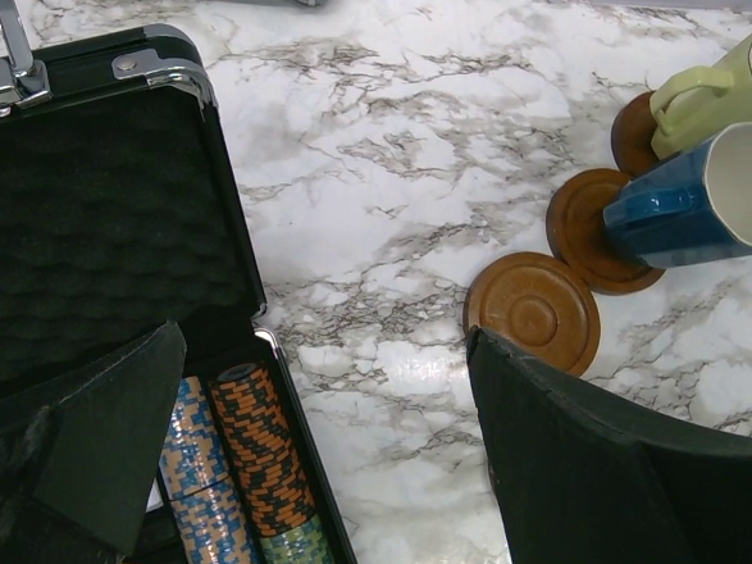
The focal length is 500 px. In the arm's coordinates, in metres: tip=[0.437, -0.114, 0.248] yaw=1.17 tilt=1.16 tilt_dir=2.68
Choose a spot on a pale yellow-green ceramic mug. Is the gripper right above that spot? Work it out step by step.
Pale yellow-green ceramic mug: pixel (701, 98)
Where the gripper would land: (295, 386)
Gap right in the image ≈ 0.282 m
Gap up in the image ≈ 0.200 m
Image right, in the arm's axes = (cos(yaw), sin(yaw)) = (cos(1.17), sin(1.17)) = (0.390, 0.921)
Image up, in the arm's axes = (-sin(yaw), cos(yaw)) = (-0.921, 0.390)
Move = gap right × image right + gap up × image up = 0.282 × (0.390, 0.921) + 0.200 × (-0.921, 0.390) = (-0.074, 0.338) m
Goal = tip + move = (0.437, -0.114) + (-0.074, 0.338) = (0.363, 0.224) m
Distance to move = √((-0.074)² + 0.338²) = 0.346 m
Lined up (within 0.02 m)? 0.346 ≥ 0.02, so no
